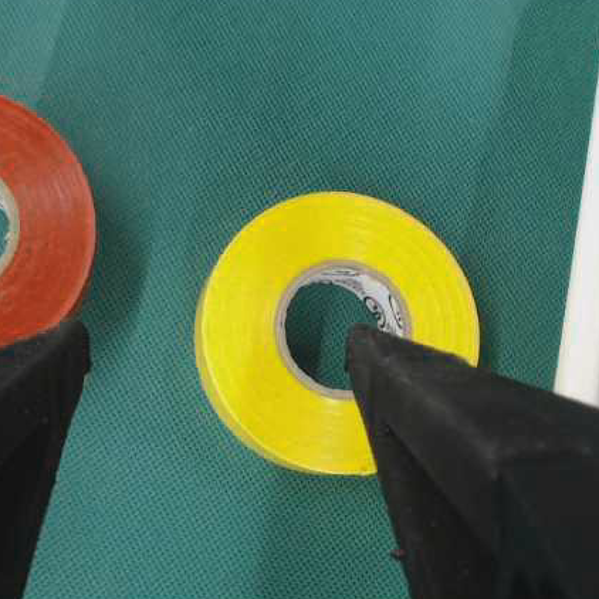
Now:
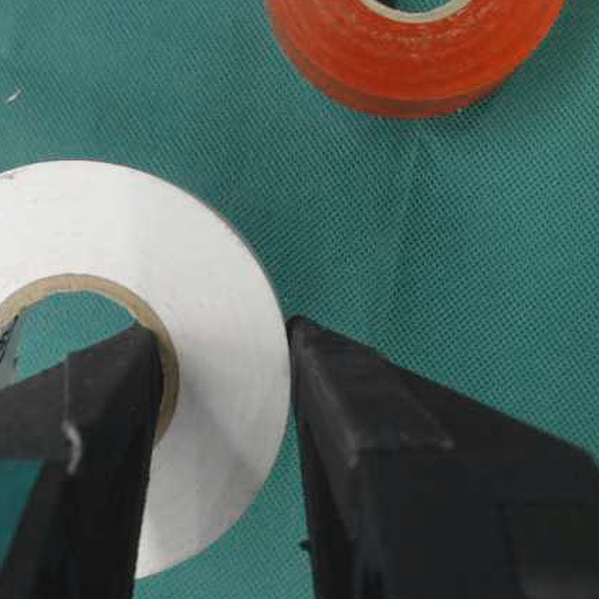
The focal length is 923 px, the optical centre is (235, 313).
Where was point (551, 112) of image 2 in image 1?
[84, 387]
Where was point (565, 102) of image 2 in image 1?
[98, 378]
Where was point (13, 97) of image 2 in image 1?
out of view
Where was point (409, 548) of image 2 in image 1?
on the gripper
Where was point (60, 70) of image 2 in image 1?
out of view
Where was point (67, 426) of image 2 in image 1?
on the gripper
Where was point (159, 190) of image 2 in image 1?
out of view
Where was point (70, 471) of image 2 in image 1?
on the gripper
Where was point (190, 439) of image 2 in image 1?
out of view
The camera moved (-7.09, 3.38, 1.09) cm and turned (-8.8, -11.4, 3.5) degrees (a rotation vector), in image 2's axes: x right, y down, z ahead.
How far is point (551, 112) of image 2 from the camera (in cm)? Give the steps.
Match in image 1: (84, 387)
Lens distortion: small
Corrected for the turn = (84, 387) rotated by (8.8, 11.4, -3.5) degrees = (270, 248)
Shift in x = 270 - 551 = -281 px
Pixels from centre = 270 - 235 = 35 px
Depth = (focal length * move right - pixels from centre * move ahead) / shift = (923 * (-7.09) - 35 * 1.09) / (-281) = (-6544.07 - 38.15) / (-281) = -6582.22 / (-281) = 23.4 cm
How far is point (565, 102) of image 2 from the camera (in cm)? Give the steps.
Match in image 1: (98, 378)
Lens distortion: small
Corrected for the turn = (98, 378) rotated by (8.8, 11.4, -3.5) degrees = (283, 238)
Shift in x = 283 - 565 = -282 px
Pixels from centre = 283 - 235 = 48 px
Depth = (focal length * move right - pixels from centre * move ahead) / shift = (923 * (-7.09) - 48 * 1.09) / (-282) = (-6544.07 - 52.32) / (-282) = -6596.39 / (-282) = 23.4 cm
